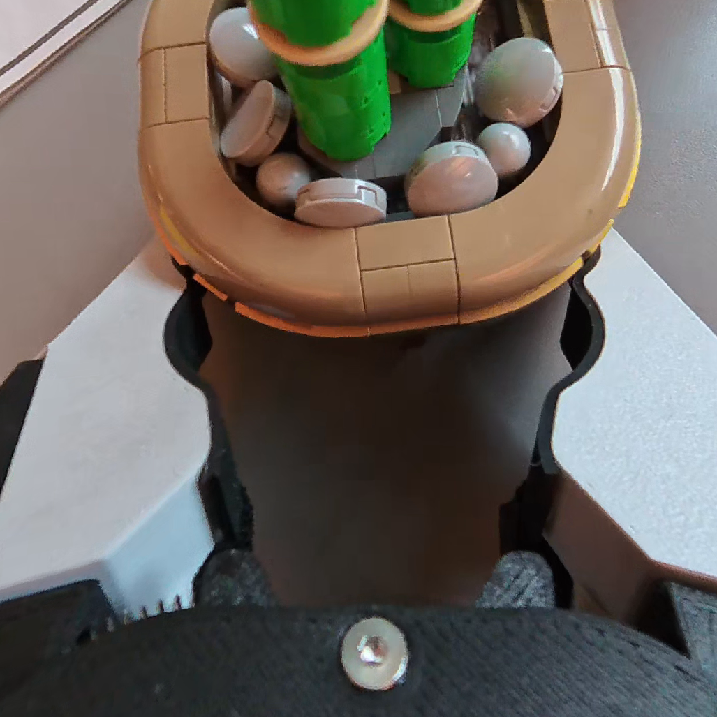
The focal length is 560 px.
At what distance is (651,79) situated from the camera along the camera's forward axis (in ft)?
0.474

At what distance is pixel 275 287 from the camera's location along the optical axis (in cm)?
9.6

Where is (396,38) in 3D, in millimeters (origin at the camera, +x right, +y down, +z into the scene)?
(6, -54, 85)

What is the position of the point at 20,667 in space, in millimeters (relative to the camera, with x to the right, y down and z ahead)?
(-31, 28, 61)

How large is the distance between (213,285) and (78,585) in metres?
0.051

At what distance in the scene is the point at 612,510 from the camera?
68mm

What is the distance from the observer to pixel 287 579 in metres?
0.144

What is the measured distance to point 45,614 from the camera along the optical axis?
2.54 inches

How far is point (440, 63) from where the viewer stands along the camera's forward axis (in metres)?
0.089

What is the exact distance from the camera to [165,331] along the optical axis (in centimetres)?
9.5

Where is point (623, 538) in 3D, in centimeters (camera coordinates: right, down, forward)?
(3.0, 1.9, 6.6)

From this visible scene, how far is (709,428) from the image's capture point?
76 millimetres

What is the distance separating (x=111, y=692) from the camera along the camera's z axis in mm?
55
